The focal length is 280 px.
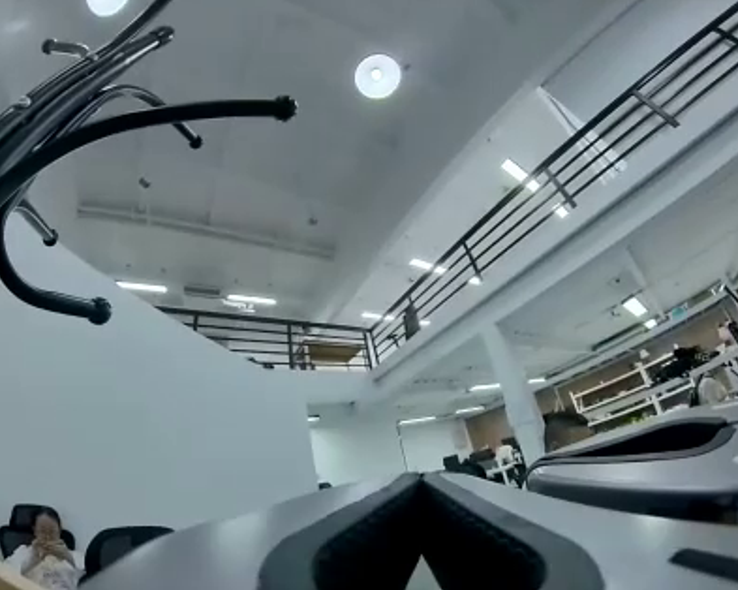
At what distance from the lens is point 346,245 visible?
6.55m

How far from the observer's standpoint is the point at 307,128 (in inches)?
172.47

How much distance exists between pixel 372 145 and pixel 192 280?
15.975 ft

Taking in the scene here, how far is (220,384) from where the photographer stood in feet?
7.09

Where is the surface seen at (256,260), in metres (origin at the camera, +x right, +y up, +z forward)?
(-2.477, 0.791, 6.237)

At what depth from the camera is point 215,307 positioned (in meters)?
6.83

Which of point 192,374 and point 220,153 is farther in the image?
point 220,153

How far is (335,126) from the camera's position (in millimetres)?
4411

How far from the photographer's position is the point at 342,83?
3867 mm

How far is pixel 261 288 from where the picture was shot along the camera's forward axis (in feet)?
22.77

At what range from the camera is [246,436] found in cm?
201.7

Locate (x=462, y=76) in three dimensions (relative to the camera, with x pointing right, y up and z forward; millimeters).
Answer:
(1315, 3483, 3809)

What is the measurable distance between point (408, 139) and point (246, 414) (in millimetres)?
4745

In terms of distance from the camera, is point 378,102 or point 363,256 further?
point 363,256

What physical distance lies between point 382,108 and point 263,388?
14.221 feet

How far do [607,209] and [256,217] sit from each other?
5.62 metres

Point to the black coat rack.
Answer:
(21, 139)

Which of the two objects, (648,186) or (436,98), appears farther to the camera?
(436,98)
